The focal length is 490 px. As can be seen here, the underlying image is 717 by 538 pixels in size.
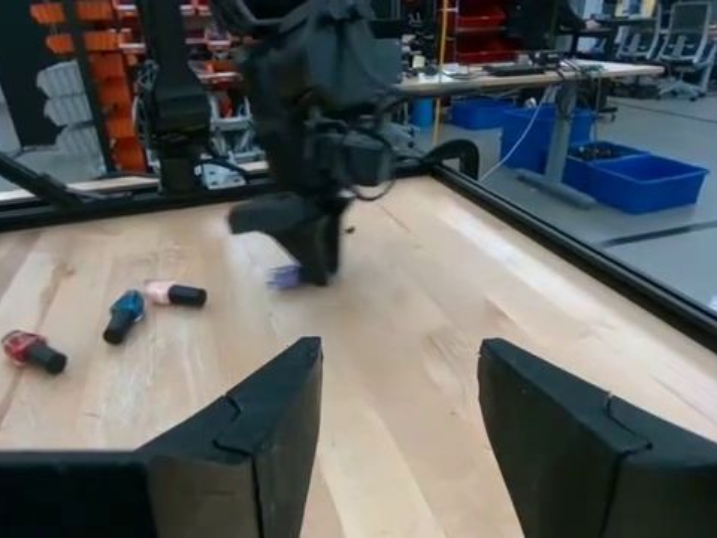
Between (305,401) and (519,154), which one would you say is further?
(519,154)

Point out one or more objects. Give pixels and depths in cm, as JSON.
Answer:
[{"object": "purple bottle", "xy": [284, 275], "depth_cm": 46.3}]

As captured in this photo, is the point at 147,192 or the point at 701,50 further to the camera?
the point at 701,50

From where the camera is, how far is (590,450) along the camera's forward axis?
64mm

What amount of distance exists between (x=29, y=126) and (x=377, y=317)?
3.962 meters

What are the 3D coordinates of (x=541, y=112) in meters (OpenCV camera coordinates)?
(1.169, -0.999, 3.111)

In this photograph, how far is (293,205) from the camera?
40.3 centimetres

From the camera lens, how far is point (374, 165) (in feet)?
1.269

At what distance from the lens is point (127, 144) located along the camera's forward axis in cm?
232.7

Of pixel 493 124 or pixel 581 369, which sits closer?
pixel 581 369

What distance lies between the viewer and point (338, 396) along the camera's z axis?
0.323 m

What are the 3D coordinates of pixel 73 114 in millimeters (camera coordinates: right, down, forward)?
(-1353, -735, 2263)

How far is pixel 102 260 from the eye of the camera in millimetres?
509

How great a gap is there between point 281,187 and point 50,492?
0.395 m

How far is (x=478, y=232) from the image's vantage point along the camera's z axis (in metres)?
0.556

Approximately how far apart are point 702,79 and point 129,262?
261.34 inches

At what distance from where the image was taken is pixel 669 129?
4.478 m

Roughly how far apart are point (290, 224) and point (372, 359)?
129 millimetres
